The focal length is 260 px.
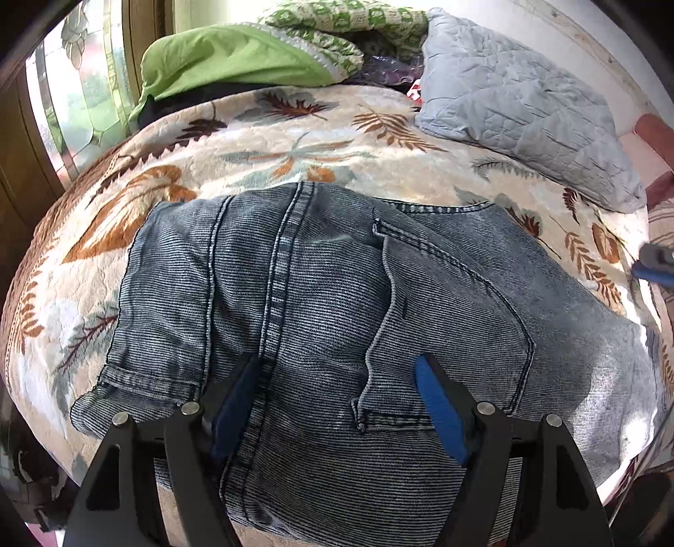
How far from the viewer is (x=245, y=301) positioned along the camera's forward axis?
4.25 inches

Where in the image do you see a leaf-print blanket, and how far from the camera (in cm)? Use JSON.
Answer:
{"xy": [294, 139], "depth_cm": 28.6}

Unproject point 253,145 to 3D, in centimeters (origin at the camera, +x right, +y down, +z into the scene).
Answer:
(-10.0, -17.4, 26.8)

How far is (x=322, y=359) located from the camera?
102mm

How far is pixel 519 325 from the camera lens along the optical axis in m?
0.148

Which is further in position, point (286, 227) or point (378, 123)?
point (378, 123)

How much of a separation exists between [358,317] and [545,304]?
175 mm

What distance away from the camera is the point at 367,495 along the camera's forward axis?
78mm

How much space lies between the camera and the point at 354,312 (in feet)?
0.355

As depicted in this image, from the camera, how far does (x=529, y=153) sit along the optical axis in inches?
13.13

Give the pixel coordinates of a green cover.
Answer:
(236, 63)

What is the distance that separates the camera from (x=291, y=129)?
0.303 metres

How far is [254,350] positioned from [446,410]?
79 millimetres

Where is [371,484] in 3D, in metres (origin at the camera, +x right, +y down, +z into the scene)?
(0.014, 0.079, 0.081)

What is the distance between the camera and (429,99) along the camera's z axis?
13.61 inches

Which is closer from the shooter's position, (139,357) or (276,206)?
(139,357)

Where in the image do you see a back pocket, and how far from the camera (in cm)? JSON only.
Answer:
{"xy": [446, 311], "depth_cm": 13.0}

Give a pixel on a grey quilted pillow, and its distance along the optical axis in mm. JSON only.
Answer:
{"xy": [518, 105], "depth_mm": 282}

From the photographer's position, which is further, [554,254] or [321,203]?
[554,254]

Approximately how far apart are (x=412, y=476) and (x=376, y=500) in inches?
0.71

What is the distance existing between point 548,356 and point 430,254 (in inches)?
4.98
